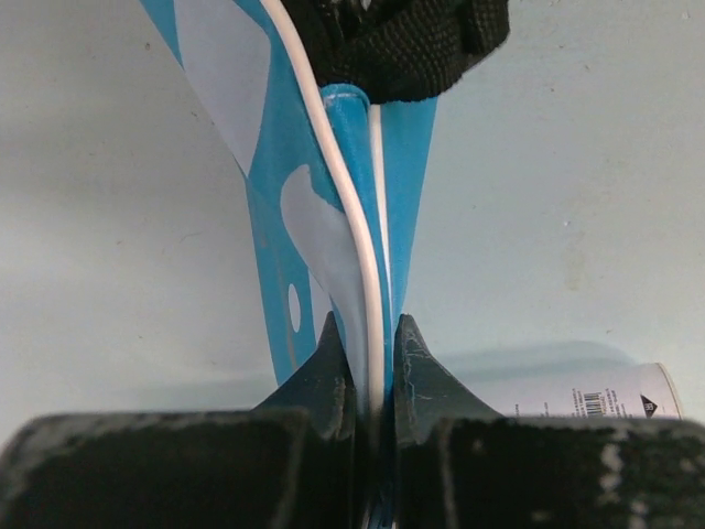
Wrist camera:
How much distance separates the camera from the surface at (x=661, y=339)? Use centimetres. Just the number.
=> 25.4
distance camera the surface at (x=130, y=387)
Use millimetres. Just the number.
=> 402
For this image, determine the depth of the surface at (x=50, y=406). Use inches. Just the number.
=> 17.4
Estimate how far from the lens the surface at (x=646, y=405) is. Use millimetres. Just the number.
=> 213
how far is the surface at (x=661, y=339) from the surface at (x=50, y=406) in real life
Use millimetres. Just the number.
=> 490
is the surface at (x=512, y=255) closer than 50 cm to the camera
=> Yes.
